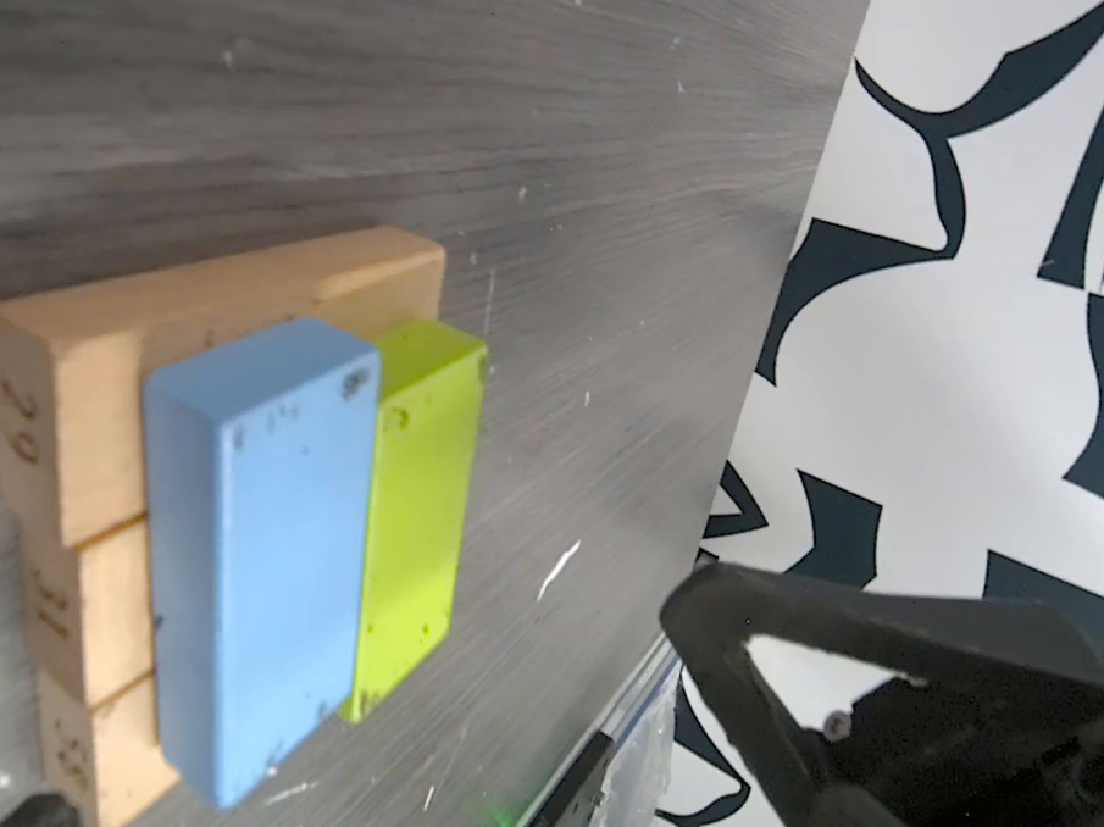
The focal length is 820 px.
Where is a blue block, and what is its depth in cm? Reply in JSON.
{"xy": [262, 415], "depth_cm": 9.7}
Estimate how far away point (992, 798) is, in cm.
15.6
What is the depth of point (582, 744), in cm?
46.4
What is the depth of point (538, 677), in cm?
34.5
